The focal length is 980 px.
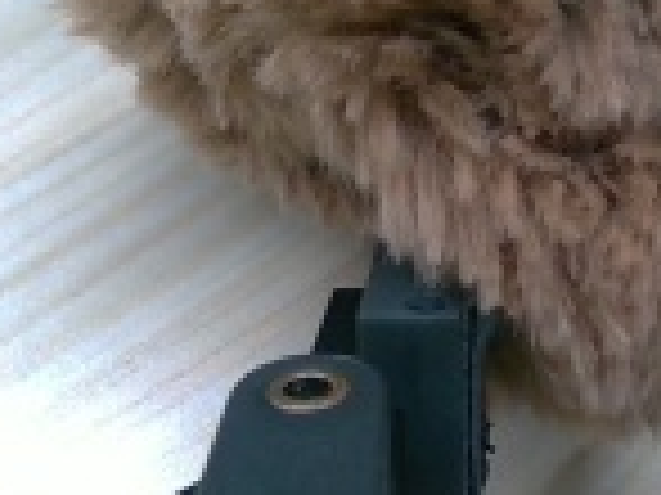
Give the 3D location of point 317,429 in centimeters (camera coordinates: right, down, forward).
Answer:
(-0.1, 1.2, 6.9)

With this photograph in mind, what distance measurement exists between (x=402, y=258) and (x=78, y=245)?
0.276 ft

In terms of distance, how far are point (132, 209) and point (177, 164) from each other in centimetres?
1.1

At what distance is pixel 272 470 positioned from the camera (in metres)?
0.066

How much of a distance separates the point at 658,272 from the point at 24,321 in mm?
100

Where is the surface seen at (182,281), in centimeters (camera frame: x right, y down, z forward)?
(-2.1, 0.5, 15.2)

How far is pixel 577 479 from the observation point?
12.6 cm

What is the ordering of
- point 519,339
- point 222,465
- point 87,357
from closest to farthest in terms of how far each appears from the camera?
1. point 222,465
2. point 519,339
3. point 87,357

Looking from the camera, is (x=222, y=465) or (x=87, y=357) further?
(x=87, y=357)

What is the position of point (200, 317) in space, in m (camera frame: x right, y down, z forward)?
(-0.018, 0.010, 0.147)

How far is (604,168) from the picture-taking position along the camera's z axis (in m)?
0.078

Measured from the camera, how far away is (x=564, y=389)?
0.087 m

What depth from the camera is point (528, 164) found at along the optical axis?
0.258 feet

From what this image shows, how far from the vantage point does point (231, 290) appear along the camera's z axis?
0.150m

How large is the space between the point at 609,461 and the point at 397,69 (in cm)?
7.2

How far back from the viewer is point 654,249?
7.8cm

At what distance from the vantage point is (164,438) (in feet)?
0.445

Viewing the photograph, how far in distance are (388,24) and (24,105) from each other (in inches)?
4.57

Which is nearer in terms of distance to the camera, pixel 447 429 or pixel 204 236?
pixel 447 429

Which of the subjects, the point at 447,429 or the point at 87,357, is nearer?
the point at 447,429

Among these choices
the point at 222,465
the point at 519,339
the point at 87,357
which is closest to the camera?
the point at 222,465

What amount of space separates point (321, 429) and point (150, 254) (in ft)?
0.298

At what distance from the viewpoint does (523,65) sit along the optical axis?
7.6cm
